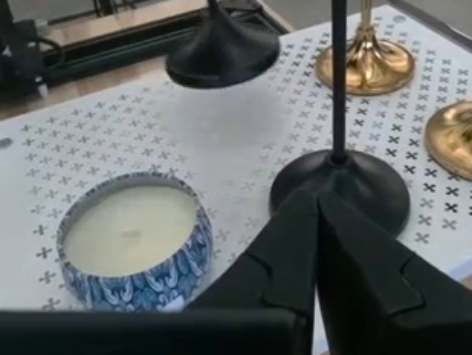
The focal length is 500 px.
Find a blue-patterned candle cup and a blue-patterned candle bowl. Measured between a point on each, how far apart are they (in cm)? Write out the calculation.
Blue-patterned candle cup: pixel (136, 231), depth ≈ 19.9 cm
Blue-patterned candle bowl: pixel (153, 289), depth ≈ 18.3 cm
Gap across the image ≈ 2.1 cm
Depth gap = 19.9 - 18.3 = 1.6 cm
Distance = √(gap across the image² + depth gap²) = √(2.1² + 1.6²) = 2.6 cm
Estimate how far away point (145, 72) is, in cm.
66.0
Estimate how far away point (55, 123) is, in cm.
32.0
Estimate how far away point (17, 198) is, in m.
0.27
